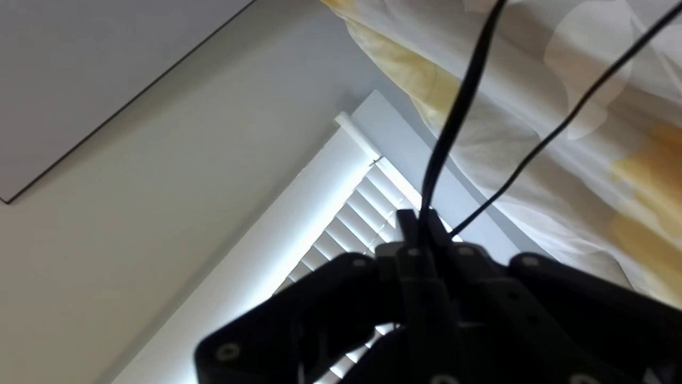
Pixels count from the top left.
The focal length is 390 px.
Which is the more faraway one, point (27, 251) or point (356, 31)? point (27, 251)
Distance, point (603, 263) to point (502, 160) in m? 0.241 m
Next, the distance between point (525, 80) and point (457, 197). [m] 0.470 m
